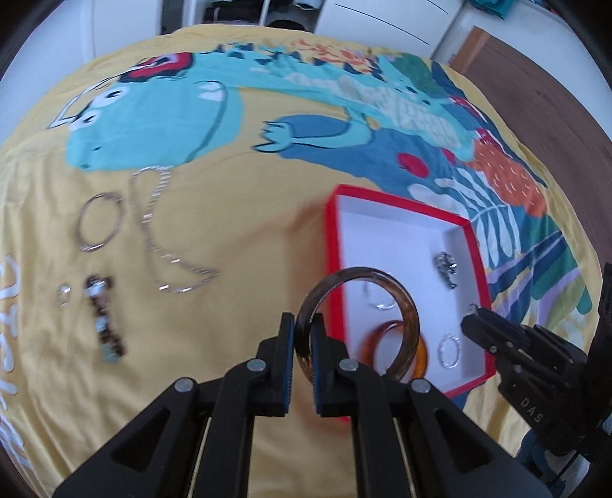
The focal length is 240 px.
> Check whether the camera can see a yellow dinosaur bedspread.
yes
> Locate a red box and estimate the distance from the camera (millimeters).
333,245, 200 millimetres
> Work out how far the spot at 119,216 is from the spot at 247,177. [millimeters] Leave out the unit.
147
